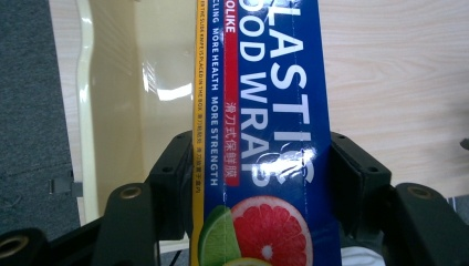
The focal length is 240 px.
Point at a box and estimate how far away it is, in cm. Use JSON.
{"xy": [266, 224], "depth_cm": 8.0}
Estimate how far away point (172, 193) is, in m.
0.071
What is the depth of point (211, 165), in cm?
8.5
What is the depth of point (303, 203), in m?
0.084
